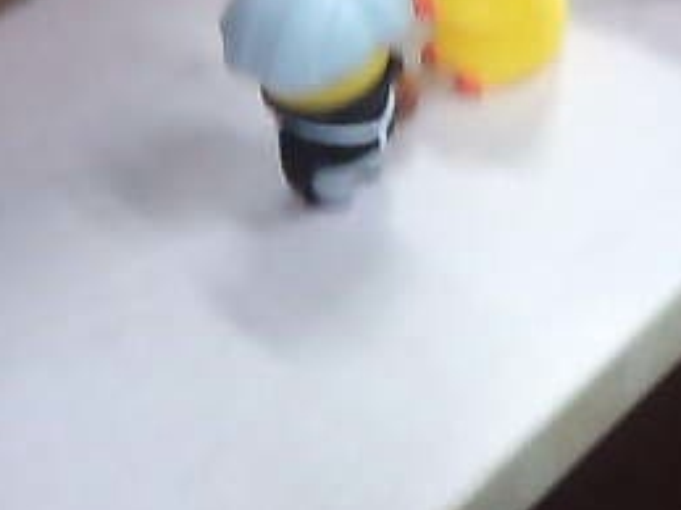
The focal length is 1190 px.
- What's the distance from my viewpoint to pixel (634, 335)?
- 24.3 cm
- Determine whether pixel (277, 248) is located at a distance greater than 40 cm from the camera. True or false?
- False
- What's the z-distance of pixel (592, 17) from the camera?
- 32.6 cm
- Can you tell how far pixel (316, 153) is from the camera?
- 26.7 cm
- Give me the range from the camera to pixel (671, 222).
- 26.5 cm
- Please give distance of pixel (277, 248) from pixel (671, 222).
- 9.0 cm
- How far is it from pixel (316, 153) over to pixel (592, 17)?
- 10.6 cm
